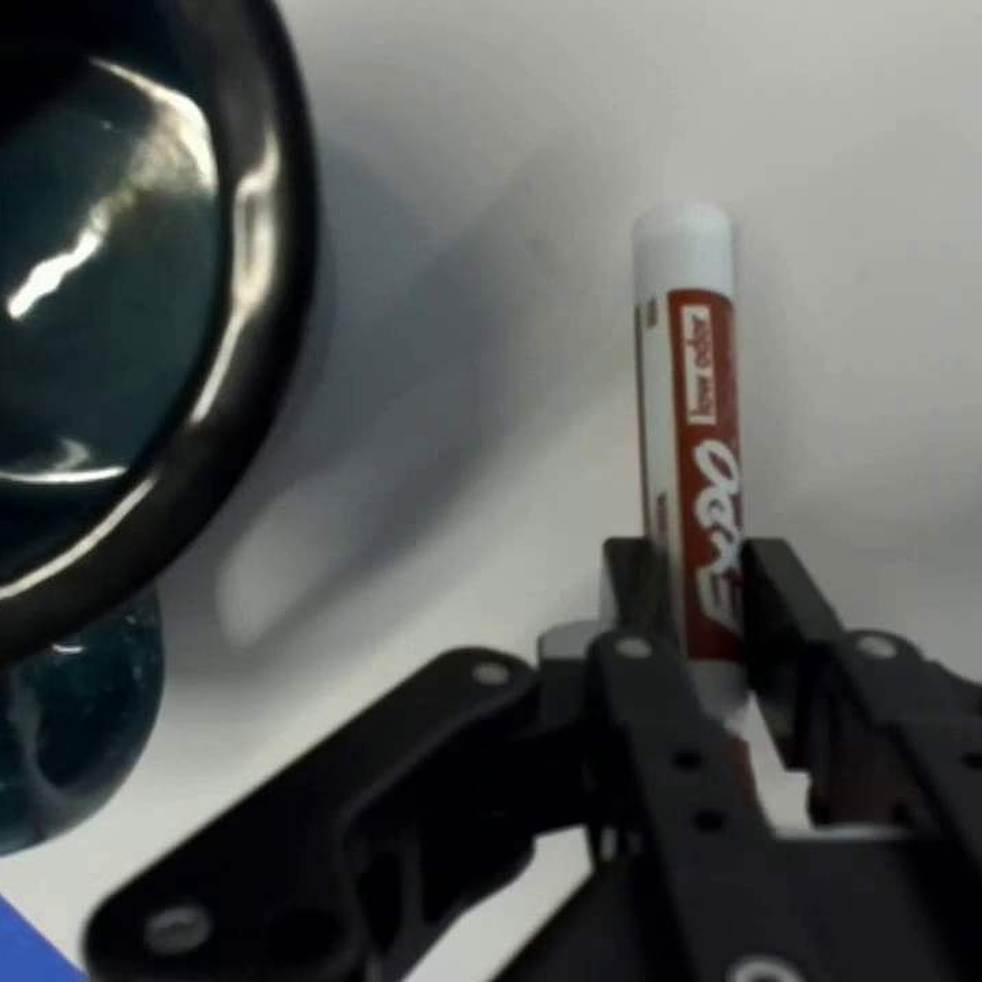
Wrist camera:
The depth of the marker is 6.8 inches.
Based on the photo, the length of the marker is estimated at 3.2 inches.
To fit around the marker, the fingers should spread 0.7 inches.
